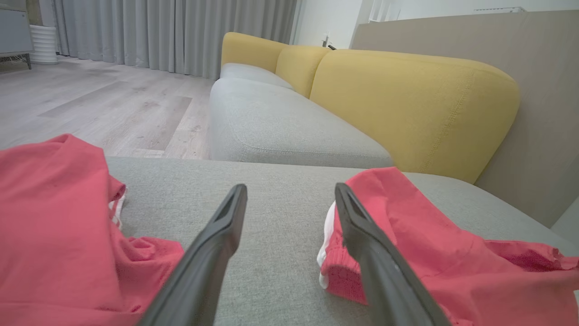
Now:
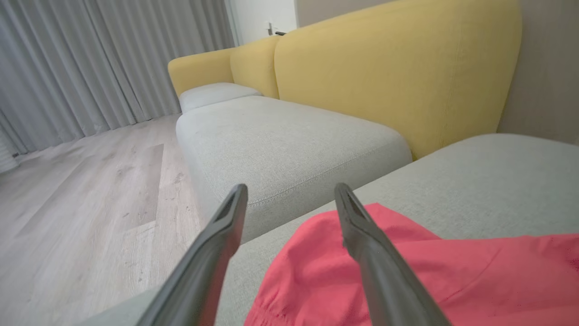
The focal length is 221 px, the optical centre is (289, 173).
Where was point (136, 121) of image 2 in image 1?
[175, 71]
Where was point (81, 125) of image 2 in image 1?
[125, 53]
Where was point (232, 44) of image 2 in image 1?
[287, 41]
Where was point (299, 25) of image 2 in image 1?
[351, 47]
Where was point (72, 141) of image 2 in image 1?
[111, 63]
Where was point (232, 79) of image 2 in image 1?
[275, 70]
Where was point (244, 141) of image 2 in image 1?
[269, 111]
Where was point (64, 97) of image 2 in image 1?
[123, 23]
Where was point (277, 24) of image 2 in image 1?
[332, 39]
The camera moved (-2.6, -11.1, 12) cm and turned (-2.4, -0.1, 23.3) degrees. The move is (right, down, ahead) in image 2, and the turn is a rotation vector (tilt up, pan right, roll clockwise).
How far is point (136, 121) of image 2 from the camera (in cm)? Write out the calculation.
Match in image 1: (175, 71)
Lens distortion: small
Without the rotation = (175, 71) rotated by (2.4, 0.1, -23.3) degrees = (140, 115)
Shift in y = 115 − 121 = -6 px, too small to triangulate
Depth by eye ≈ 294.0 cm
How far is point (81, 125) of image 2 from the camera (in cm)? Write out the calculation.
Match in image 1: (125, 53)
Lens distortion: too large to triangulate
Depth by eye ≈ 264.5 cm
